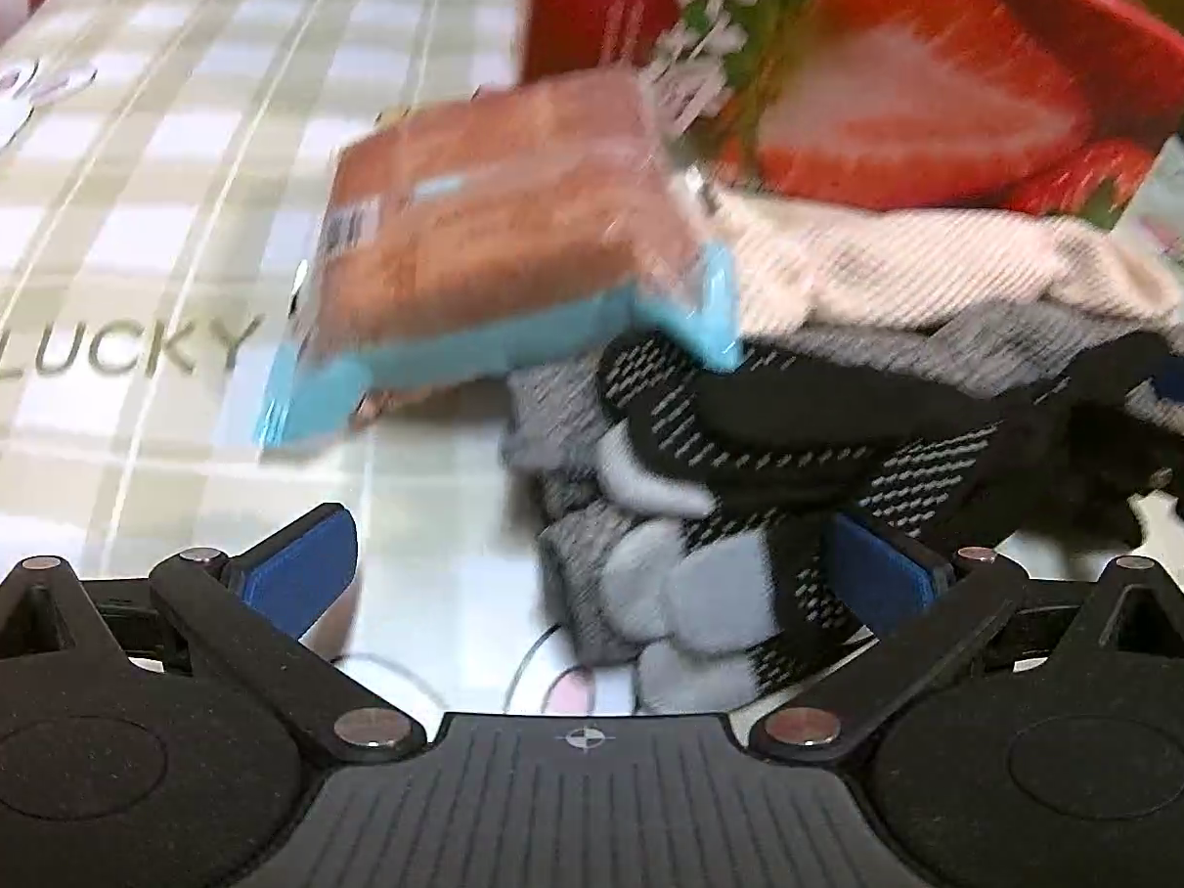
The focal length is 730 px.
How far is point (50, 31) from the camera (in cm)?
30.4
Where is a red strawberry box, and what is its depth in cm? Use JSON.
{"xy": [836, 23], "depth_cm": 23.1}
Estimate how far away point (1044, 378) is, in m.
0.202
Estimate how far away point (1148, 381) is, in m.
0.190
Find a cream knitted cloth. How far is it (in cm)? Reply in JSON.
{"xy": [809, 262], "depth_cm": 22.5}
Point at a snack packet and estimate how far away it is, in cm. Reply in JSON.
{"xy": [500, 231], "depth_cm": 16.9}
